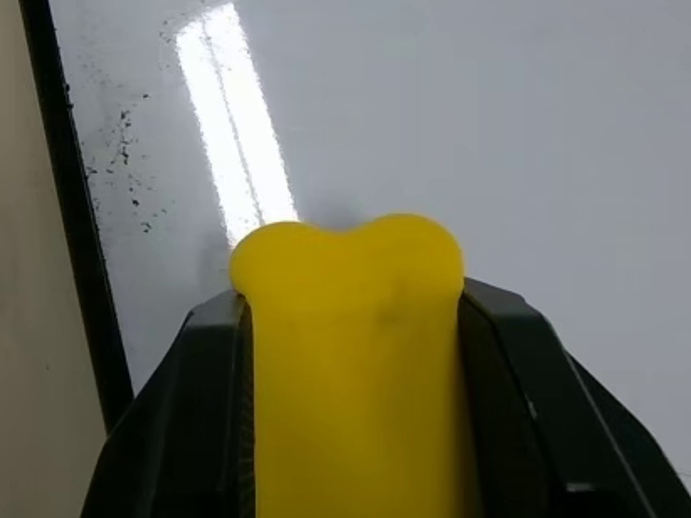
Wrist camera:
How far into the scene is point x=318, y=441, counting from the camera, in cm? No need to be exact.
8 cm
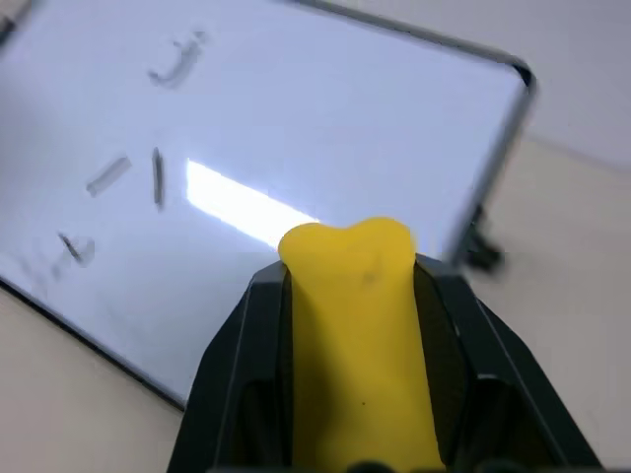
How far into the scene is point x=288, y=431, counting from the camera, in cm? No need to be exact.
7 cm
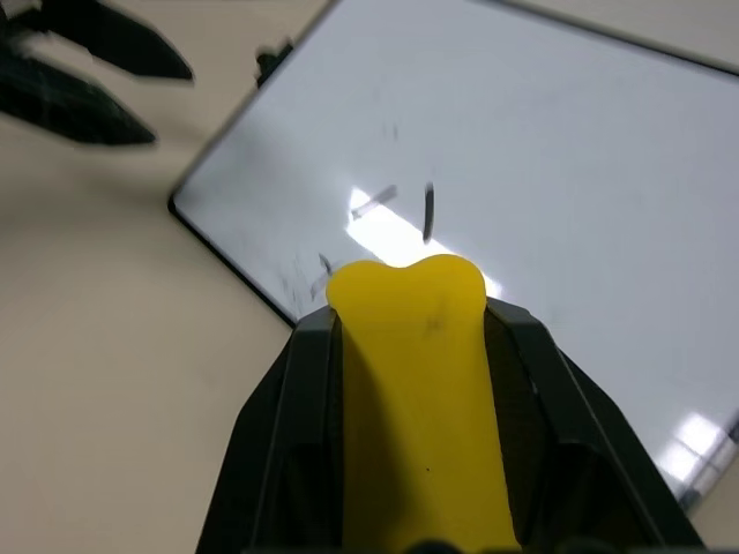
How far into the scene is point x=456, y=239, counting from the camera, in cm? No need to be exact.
21 cm
